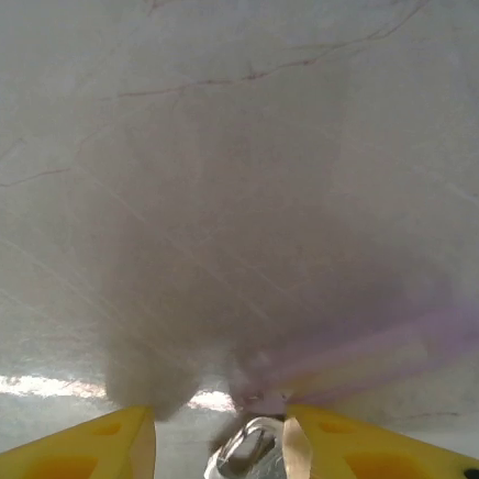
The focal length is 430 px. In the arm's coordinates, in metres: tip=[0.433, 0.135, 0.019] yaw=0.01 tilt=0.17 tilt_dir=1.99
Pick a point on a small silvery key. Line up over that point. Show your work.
Small silvery key: at (248, 459)
Going straight down, the gripper lands at: (219, 418)
Error right in the picture: about 0.007 m
Error up in the picture: about -0.012 m
Picture right, in the arm's axes = (cos(yaw), sin(yaw)) = (cos(0.01), sin(0.01)) = (1.000, 0.010)
Picture up, in the arm's axes = (-sin(yaw), cos(yaw)) = (-0.010, 1.000)
Move = error right * picture right + error up * picture up = 0.007 * (1.000, 0.010) + (-0.012) * (-0.010, 1.000) = (0.007, -0.012) m
Goal = tip + move = (0.433, 0.135) + (0.007, -0.012) = (0.440, 0.123) m
Length of the move = sqrt(0.007^2 + (-0.012)^2) = 0.014 m
Lined up to begin with (within 0.02 m)? 0.014 < 0.02, so yes
